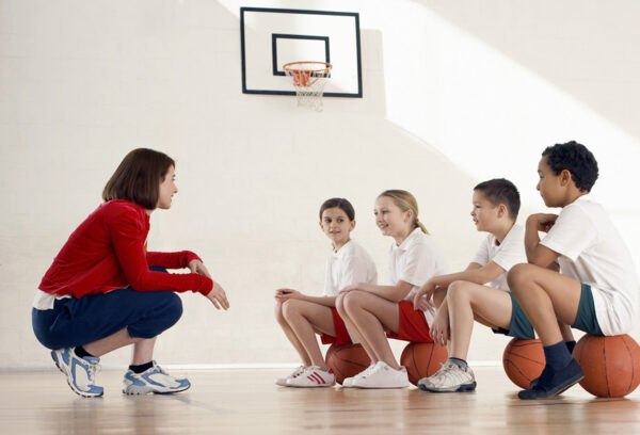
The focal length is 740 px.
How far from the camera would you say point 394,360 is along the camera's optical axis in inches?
126

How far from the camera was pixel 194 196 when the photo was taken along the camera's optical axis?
5727mm

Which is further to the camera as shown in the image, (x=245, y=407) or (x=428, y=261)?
(x=428, y=261)

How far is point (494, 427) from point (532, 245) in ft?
3.57

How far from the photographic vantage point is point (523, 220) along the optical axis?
6180 millimetres

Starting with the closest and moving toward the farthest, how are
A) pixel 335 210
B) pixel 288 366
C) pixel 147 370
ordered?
pixel 147 370 < pixel 335 210 < pixel 288 366

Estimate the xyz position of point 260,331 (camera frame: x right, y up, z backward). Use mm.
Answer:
(-457, -876, -5715)

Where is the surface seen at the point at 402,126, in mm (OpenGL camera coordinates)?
(682, 753, -6117)

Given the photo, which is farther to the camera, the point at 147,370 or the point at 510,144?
the point at 510,144

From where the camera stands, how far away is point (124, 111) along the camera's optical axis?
224 inches

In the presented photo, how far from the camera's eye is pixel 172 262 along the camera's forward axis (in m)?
3.23

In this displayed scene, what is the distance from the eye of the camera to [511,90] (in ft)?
20.8

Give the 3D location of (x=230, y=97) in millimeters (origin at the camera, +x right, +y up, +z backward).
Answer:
(-703, 947, -5848)

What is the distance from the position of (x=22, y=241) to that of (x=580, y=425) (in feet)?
15.3

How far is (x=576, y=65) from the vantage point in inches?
255

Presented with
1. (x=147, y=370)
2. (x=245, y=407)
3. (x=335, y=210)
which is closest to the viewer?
(x=245, y=407)

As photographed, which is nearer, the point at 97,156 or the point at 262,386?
the point at 262,386

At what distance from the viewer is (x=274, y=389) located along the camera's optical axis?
323 centimetres

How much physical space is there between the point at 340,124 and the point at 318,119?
188mm

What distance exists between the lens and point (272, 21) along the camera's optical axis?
233 inches

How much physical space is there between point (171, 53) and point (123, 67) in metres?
0.38

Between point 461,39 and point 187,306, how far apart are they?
125 inches

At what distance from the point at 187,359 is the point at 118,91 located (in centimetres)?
212
